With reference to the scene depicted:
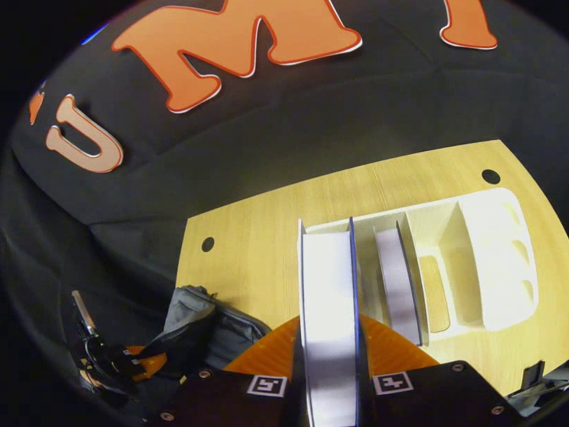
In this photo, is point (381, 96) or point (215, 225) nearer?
point (381, 96)

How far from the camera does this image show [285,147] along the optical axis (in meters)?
0.52

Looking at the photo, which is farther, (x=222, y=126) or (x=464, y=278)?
(x=222, y=126)

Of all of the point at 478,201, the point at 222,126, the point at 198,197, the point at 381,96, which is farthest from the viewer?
the point at 198,197

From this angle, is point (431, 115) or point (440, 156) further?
point (440, 156)

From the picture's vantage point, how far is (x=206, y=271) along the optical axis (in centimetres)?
65.6

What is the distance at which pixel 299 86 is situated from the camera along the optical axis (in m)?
0.35

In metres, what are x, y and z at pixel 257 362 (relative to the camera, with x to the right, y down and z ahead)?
(-0.017, 0.081, 0.087)

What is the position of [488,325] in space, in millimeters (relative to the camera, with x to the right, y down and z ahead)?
(252, 164, 161)

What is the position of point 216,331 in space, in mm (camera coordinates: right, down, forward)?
(-189, 335, 488)

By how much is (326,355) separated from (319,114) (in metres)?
0.45

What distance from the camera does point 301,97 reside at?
1.227ft

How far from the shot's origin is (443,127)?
0.42 meters

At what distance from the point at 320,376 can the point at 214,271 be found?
595 millimetres

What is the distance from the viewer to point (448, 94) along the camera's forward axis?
314 millimetres

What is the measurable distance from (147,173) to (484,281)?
30.44 inches

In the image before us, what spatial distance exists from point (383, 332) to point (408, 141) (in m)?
0.55

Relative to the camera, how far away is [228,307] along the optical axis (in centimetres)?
52.6

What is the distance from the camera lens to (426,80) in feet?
0.96

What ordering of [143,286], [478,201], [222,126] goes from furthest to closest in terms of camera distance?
[143,286] → [222,126] → [478,201]

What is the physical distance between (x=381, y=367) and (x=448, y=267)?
1.249 ft

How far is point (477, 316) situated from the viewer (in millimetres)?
191

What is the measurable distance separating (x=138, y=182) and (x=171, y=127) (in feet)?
0.88
